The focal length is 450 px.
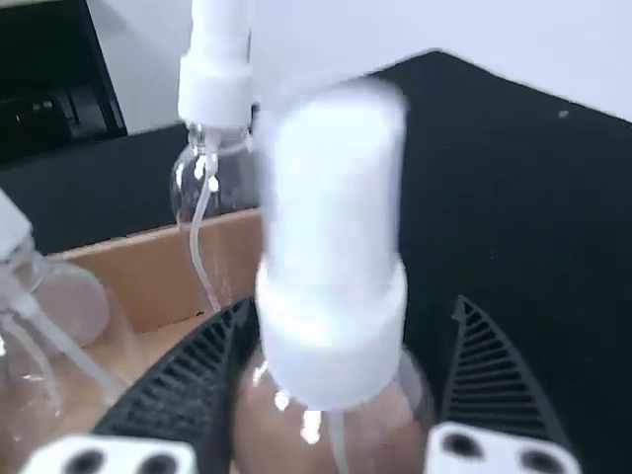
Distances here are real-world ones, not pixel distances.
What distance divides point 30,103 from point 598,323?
5.405 ft

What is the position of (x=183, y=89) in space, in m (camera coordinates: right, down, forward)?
(-0.038, -0.043, 0.136)

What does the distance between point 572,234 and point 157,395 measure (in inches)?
9.79

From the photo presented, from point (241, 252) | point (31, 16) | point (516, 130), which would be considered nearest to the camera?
point (241, 252)

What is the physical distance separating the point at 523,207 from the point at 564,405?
133 millimetres

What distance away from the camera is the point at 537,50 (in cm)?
41.1

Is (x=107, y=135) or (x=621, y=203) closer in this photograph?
(x=621, y=203)

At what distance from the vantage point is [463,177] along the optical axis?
0.310 meters

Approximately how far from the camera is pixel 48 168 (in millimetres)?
341

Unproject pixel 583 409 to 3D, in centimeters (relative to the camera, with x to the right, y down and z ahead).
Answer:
(10.9, 7.1, 17.9)

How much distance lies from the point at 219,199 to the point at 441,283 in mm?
138

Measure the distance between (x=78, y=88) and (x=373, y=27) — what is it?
1.224 meters

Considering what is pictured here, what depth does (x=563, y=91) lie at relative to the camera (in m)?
0.400

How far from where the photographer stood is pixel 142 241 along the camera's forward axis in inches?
7.55

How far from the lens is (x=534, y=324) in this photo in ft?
0.697

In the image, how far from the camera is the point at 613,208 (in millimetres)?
273

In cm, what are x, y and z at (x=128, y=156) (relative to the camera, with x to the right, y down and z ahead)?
(-14.0, -5.9, 34.7)

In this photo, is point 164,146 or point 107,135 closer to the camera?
point 164,146

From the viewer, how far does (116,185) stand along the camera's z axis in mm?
319

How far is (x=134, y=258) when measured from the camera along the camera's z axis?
0.643 feet

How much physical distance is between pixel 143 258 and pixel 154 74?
1418mm

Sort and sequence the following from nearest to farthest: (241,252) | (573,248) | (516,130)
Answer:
(241,252)
(573,248)
(516,130)

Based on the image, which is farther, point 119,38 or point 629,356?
point 119,38
